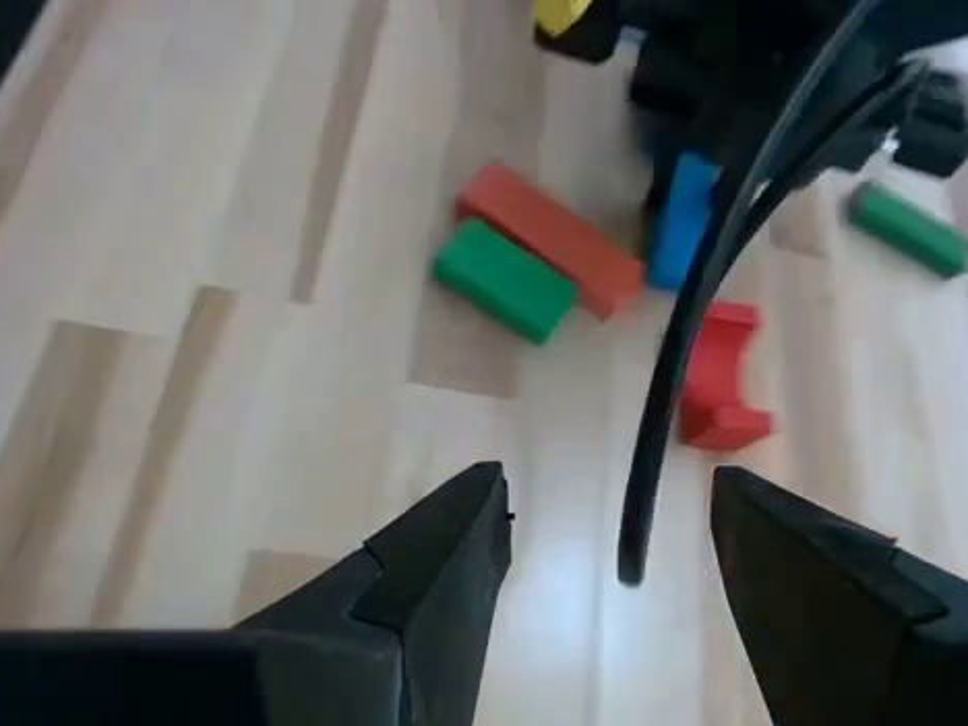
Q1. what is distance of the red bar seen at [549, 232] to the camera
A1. 12.1 inches

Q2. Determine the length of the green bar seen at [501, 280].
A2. 2.4 inches

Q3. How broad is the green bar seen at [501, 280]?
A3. 1.3 inches

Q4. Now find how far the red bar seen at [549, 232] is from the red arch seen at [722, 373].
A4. 4.0 inches

